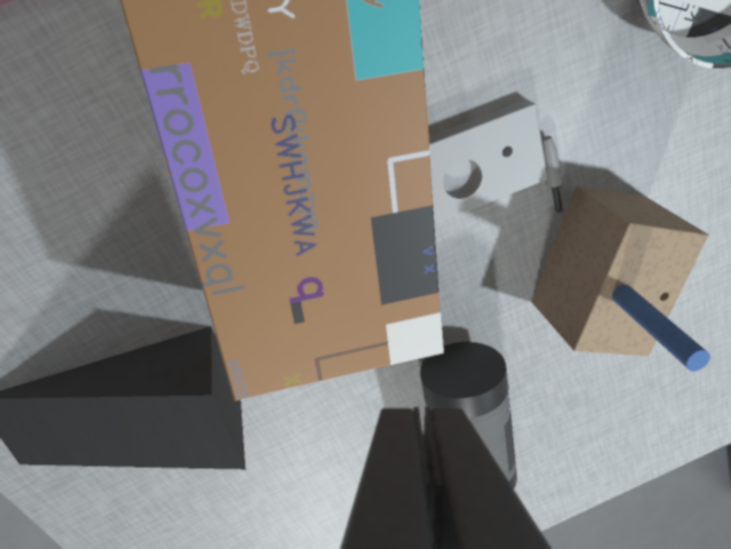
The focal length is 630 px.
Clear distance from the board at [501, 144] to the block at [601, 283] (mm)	25
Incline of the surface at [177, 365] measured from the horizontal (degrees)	90
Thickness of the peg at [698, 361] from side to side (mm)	11
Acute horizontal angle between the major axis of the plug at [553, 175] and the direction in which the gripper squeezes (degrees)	71
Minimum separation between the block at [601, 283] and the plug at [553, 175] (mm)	6
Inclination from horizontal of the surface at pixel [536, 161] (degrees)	0
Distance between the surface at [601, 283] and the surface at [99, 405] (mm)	263
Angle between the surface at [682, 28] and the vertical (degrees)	90
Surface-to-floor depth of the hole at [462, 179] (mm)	6
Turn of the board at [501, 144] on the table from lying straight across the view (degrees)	18
